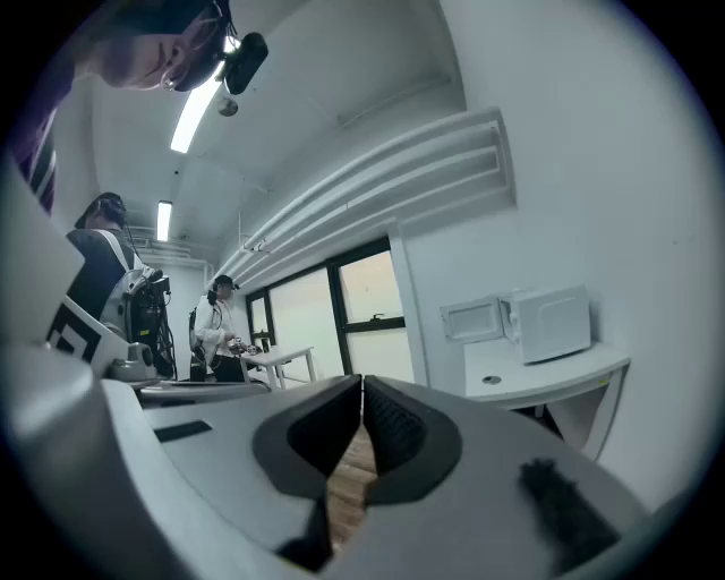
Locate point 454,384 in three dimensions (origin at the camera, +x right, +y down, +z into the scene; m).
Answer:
(0.715, 0.741, 1.157)

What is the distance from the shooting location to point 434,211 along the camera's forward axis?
124.9 centimetres

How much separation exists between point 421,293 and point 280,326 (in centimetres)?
256.6

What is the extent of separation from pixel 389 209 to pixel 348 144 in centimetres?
93.1

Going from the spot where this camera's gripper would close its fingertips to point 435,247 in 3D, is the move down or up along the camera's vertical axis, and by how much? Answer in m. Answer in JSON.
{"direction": "up", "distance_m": 0.390}

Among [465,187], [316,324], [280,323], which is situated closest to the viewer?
[465,187]

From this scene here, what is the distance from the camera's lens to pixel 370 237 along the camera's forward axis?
1702 millimetres

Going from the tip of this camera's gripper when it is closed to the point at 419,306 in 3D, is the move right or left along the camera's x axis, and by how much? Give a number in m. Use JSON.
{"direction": "right", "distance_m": 0.452}

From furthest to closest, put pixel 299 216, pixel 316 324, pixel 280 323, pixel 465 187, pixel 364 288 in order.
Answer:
1. pixel 280 323
2. pixel 316 324
3. pixel 364 288
4. pixel 299 216
5. pixel 465 187

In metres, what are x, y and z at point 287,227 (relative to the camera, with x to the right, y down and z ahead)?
(-0.798, -0.661, 1.630)

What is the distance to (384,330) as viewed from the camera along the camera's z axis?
1.772m

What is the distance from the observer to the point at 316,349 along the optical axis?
235.3cm

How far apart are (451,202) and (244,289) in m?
3.812

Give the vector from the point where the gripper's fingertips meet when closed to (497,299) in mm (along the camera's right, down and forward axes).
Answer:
(768, -2, 721)

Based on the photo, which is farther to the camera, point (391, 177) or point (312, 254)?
point (312, 254)

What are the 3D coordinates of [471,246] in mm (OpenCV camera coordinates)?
(788, -325, 1111)

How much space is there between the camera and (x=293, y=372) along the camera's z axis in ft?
8.941

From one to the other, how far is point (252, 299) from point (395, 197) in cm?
360.1

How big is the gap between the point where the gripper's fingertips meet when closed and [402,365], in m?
1.754

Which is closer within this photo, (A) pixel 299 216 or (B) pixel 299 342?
(A) pixel 299 216

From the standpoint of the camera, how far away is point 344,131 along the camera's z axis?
4.996 ft

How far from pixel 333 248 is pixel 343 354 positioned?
1.261 m

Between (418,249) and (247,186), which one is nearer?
(418,249)

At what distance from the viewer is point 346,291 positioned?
206.7 centimetres

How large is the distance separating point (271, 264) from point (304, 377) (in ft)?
6.240

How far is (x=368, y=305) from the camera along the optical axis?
74.89 inches

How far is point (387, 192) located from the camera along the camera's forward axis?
132.7 cm
